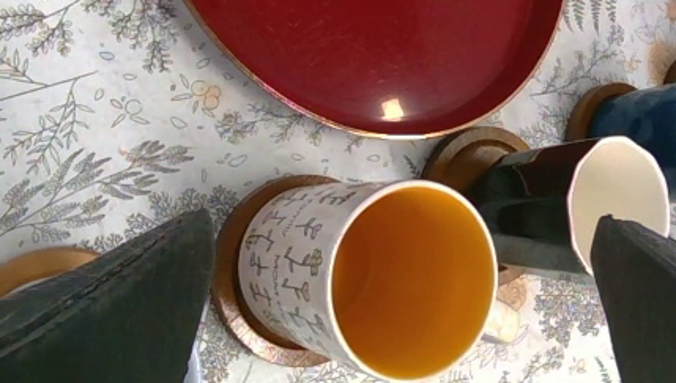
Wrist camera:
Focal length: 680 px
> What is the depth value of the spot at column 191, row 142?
The camera is 38.0 centimetres from the spot at column 191, row 142.
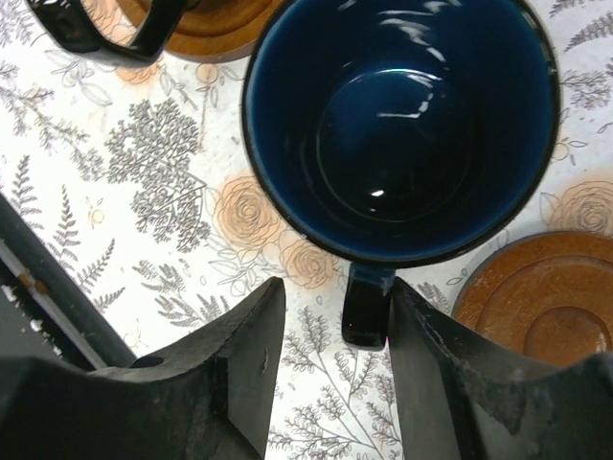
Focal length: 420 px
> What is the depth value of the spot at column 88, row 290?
The camera is 24.8 centimetres from the spot at column 88, row 290.
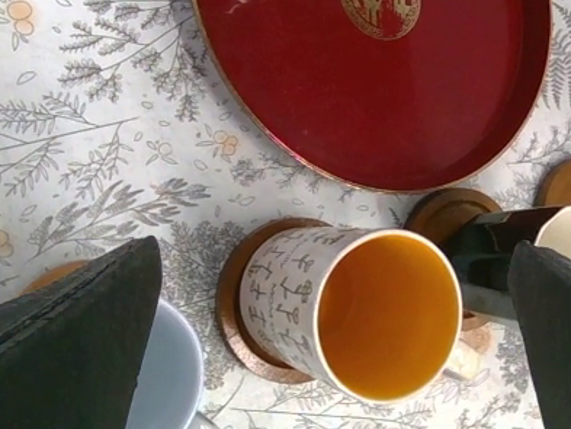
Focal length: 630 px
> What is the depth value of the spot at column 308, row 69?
The camera is 43.1 centimetres from the spot at column 308, row 69.
